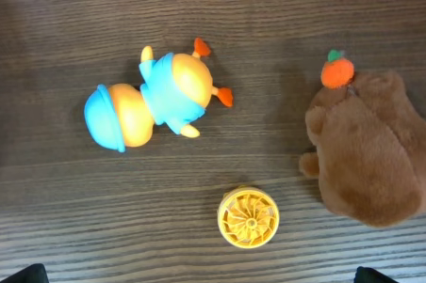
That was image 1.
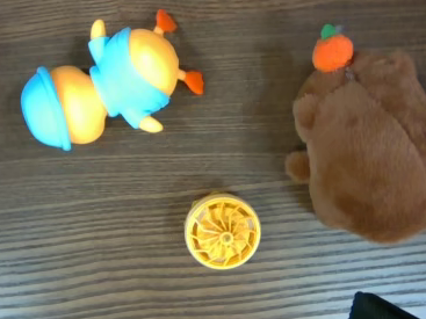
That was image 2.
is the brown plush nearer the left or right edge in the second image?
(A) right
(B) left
(A) right
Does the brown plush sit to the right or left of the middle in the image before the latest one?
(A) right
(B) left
(A) right
